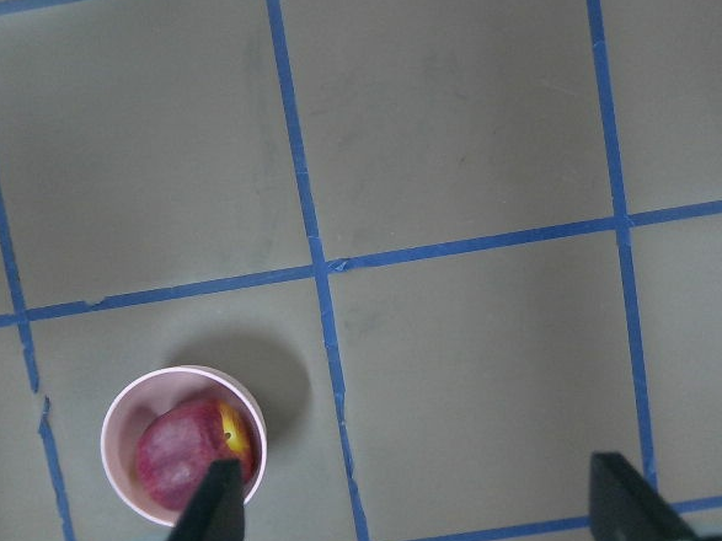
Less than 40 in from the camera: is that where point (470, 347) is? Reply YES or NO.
YES
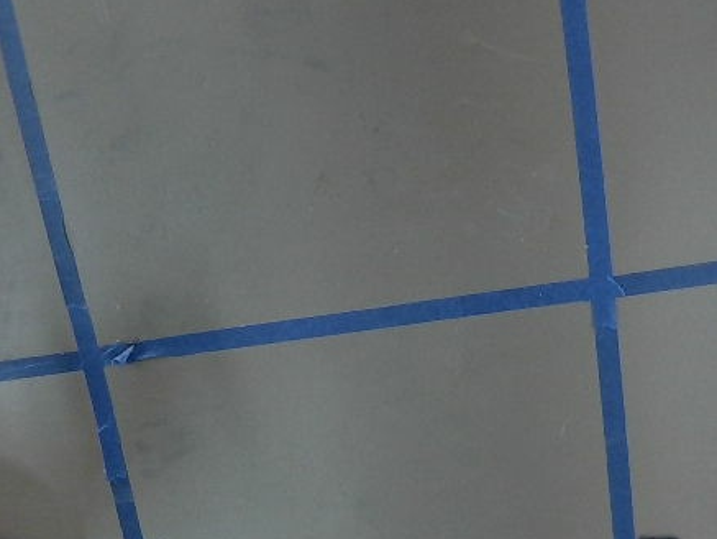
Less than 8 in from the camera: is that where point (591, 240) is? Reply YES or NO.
NO
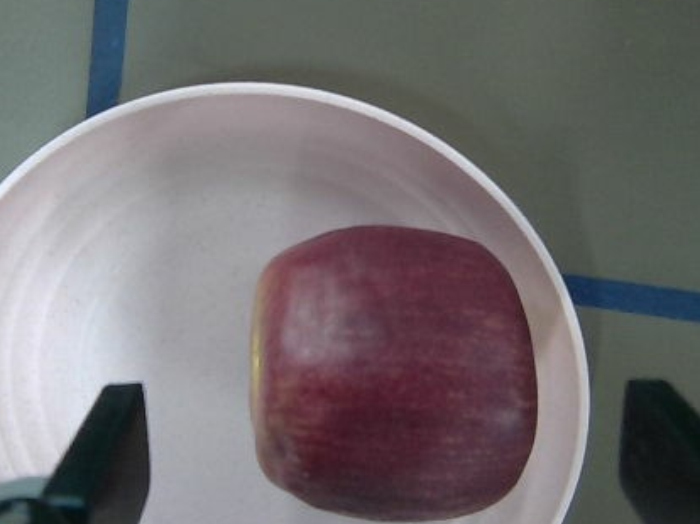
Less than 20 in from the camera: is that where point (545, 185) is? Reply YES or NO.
YES
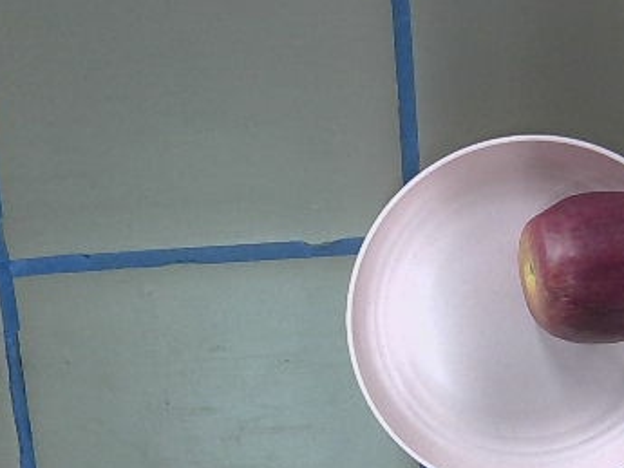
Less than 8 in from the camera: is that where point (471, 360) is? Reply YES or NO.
NO
